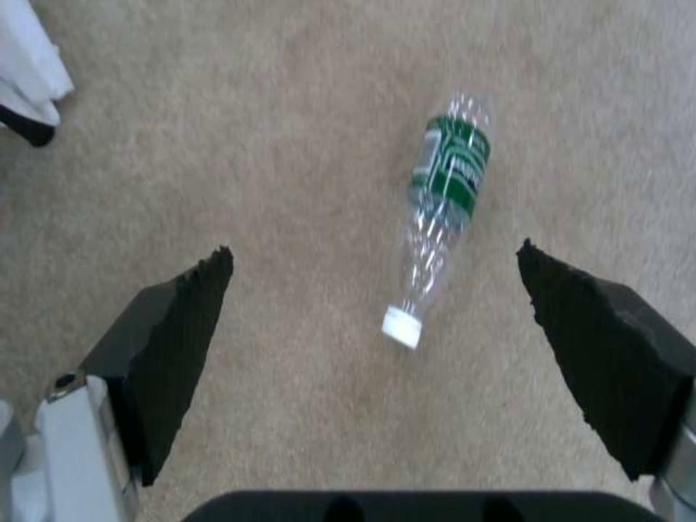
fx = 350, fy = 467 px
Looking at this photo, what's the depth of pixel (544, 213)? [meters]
0.345 m.
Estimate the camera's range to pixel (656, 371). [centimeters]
7.3 cm.
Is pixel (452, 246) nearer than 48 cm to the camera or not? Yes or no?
Yes.
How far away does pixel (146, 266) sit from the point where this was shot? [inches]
14.0 in.
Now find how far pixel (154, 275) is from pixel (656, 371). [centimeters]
38.1 cm.
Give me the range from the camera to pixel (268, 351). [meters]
0.334 m.
